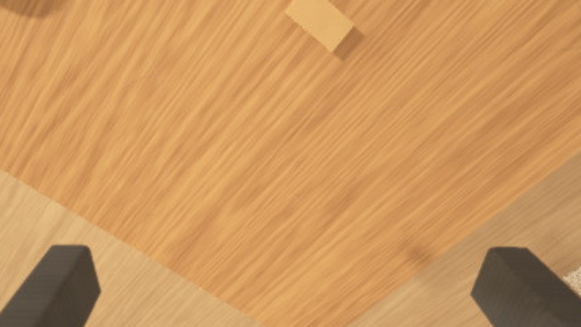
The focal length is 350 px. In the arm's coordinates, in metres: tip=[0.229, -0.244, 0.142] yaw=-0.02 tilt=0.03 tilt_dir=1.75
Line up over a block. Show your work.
Block: at (319, 18)
Spot straight below the gripper: (262, 84)
Offset right in the image ≈ 0.040 m
Offset up in the image ≈ 0.052 m
Image right, in the arm's axes = (cos(yaw), sin(yaw)) = (cos(-0.02), sin(-0.02)) = (1.000, -0.020)
Image up, in the arm's axes = (-sin(yaw), cos(yaw)) = (0.020, 1.000)
Move = offset right × image right + offset up × image up = 0.040 × (1.000, -0.020) + 0.052 × (0.020, 1.000) = (0.041, 0.051) m
Goal = tip + move = (0.229, -0.244) + (0.041, 0.051) = (0.270, -0.193) m
Distance to move = √(0.041² + 0.051²) = 0.065 m
Lined up already (within 0.02 m)? 0.065 ≥ 0.02, so no
